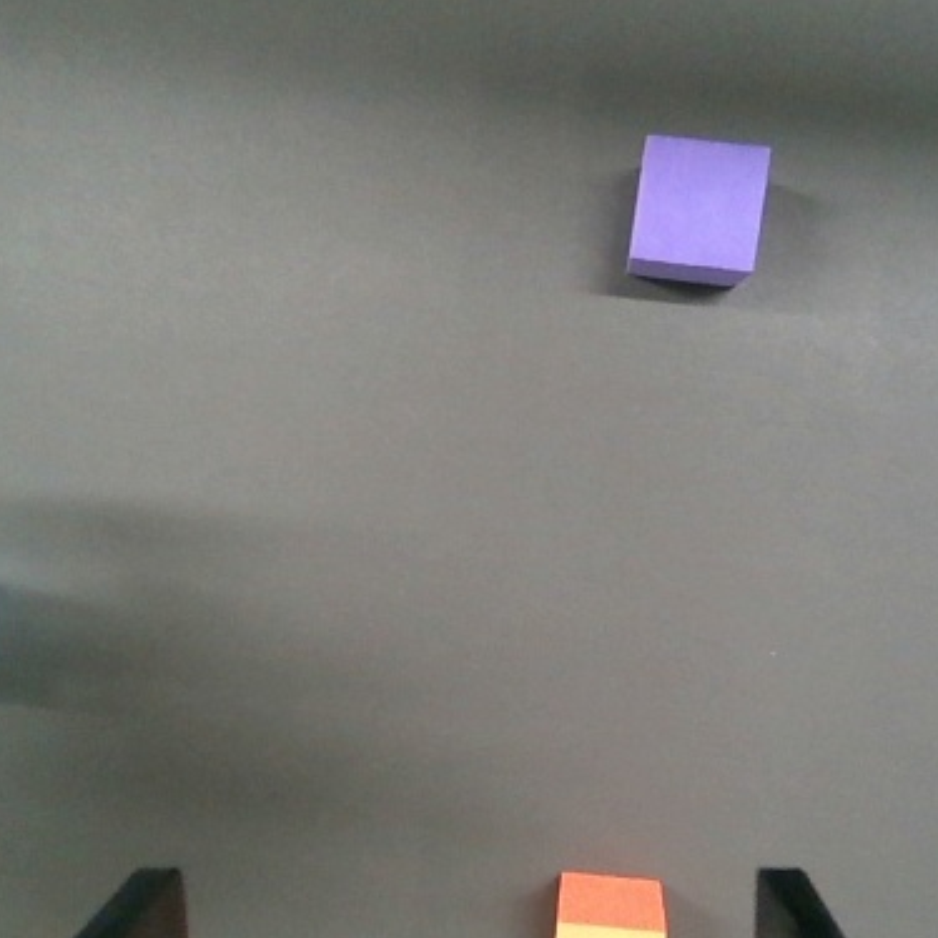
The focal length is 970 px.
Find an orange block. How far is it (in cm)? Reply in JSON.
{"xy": [613, 919], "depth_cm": 54.5}
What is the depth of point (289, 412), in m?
0.568
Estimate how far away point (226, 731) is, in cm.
59.9
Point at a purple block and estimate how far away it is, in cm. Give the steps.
Position in the image: (700, 191)
Endpoints: (689, 282), (709, 141)
Size in pixels = sqrt((709 - 689)^2 + (282 - 141)^2) = 142 px
Real size ≈ 6.8 cm
Depth = focal length * real size / size in pixels = 970 * 6.8 / 142 = 46.5 cm
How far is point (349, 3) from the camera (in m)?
0.533
